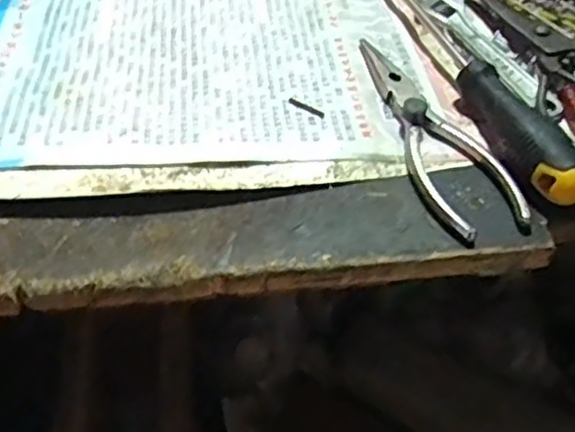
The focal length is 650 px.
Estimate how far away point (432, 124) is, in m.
0.350
